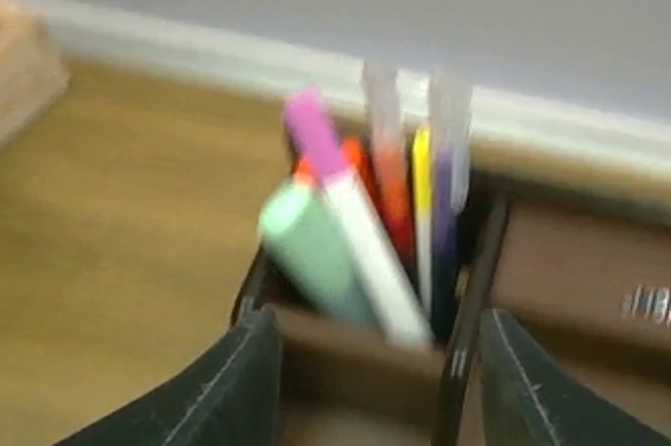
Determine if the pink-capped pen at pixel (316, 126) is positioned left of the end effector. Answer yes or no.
yes
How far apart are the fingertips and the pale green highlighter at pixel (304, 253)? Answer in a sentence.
The gap is 0.127 metres.
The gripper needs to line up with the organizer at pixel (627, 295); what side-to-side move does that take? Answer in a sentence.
It comes to 0.083 metres to the right.
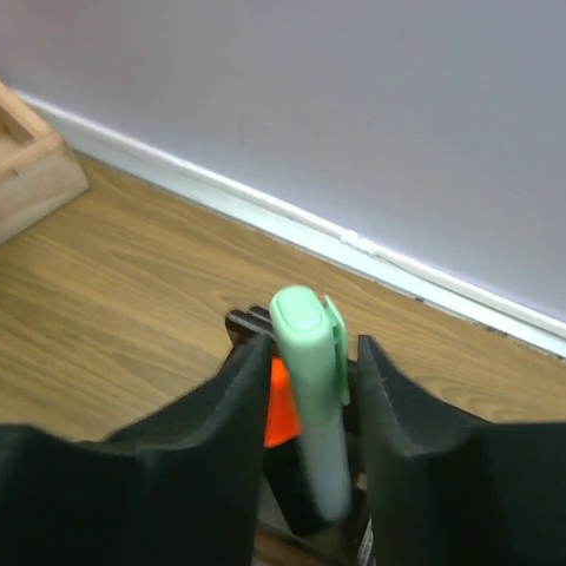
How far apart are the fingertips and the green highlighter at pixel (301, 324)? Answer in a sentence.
The gap is 0.021 metres.
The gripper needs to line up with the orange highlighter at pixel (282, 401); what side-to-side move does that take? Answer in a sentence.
It comes to 0.010 metres to the left.
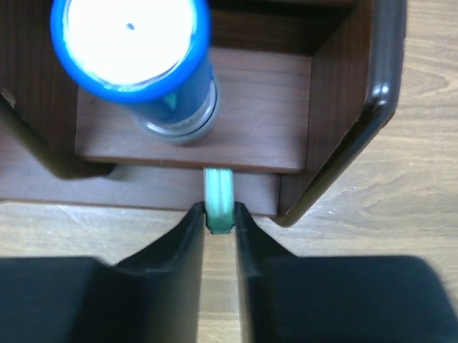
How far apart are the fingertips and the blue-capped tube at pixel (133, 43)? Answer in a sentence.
The gap is 0.109 metres.
